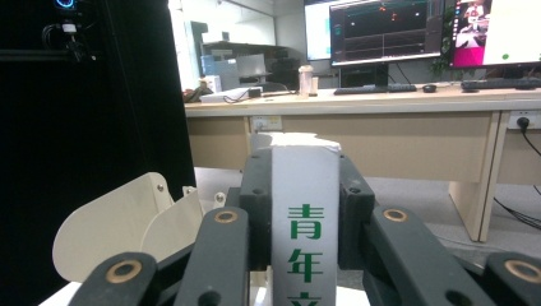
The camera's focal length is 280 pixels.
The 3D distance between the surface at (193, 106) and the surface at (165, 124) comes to 431 millimeters.
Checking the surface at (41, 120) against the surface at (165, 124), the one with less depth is the surface at (41, 120).
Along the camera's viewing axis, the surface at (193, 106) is 1745 millimeters out.
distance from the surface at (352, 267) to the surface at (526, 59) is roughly 1864 millimeters
